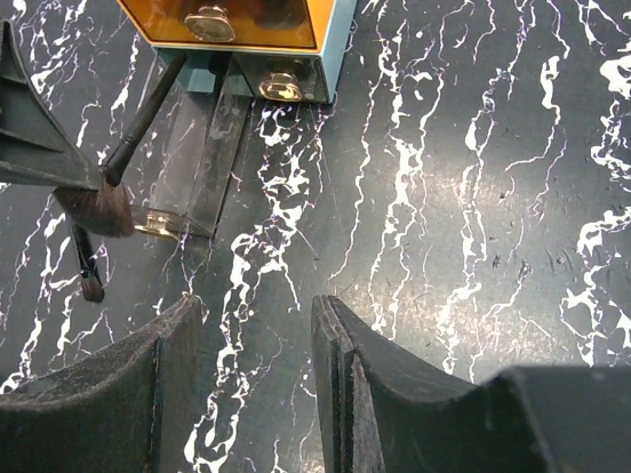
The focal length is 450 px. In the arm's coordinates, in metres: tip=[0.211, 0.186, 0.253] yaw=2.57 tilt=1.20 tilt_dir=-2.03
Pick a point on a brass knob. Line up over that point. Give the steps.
Brass knob: at (209, 25)
Spot straight below the gripper: (346, 356)
Gap right in the image ≈ -0.077 m
Gap up in the image ≈ 0.243 m
Image right, in the arm's axes = (cos(yaw), sin(yaw)) = (cos(2.57), sin(2.57)) = (-0.841, 0.541)
Image up, in the arm's axes = (-sin(yaw), cos(yaw)) = (-0.541, -0.841)
Move = gap right · image right + gap up · image up = -0.077 · (-0.841, 0.541) + 0.243 · (-0.541, -0.841) = (-0.067, -0.246) m
New position = tip + move = (0.211, 0.186) + (-0.067, -0.246) = (0.144, -0.060) m
Distance to move = √((-0.067)² + (-0.246)²) = 0.255 m
Lined up already (within 0.02 m)? 0.255 ≥ 0.02, so no
